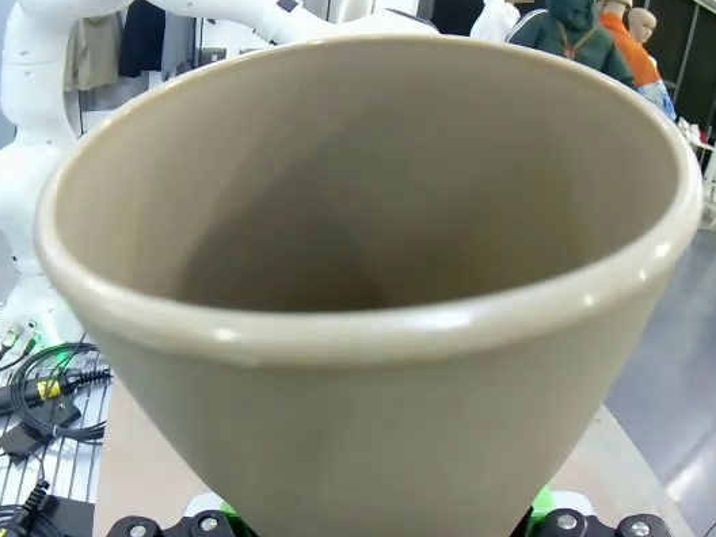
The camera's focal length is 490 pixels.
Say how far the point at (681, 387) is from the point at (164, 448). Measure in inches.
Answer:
approx. 94.2 inches
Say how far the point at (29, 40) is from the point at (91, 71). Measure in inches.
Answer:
approx. 124.8 inches
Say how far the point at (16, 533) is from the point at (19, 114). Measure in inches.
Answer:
approx. 23.2 inches
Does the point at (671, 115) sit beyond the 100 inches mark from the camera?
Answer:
no
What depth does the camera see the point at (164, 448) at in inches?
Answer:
approx. 20.1 inches
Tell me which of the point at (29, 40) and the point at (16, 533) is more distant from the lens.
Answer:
the point at (29, 40)
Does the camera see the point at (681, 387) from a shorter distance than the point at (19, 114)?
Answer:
no
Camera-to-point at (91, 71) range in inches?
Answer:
approx. 120.9 inches
